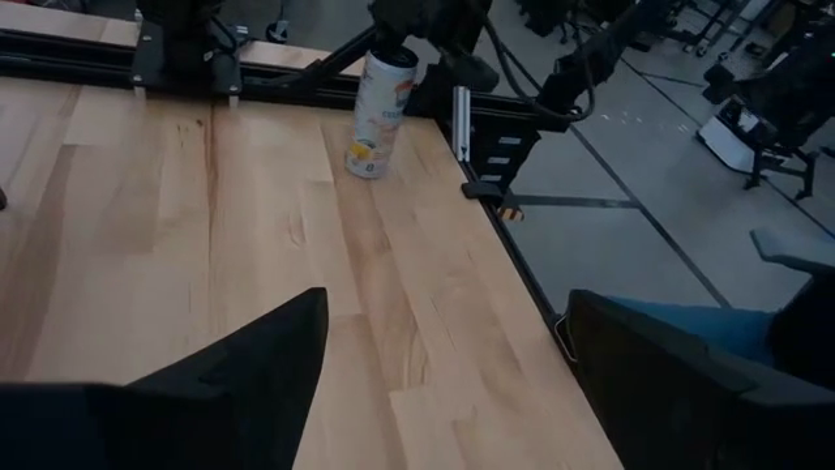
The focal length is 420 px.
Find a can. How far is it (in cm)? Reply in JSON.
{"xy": [386, 82], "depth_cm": 45.0}
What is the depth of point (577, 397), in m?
0.415
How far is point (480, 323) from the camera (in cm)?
44.1
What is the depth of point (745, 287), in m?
2.169
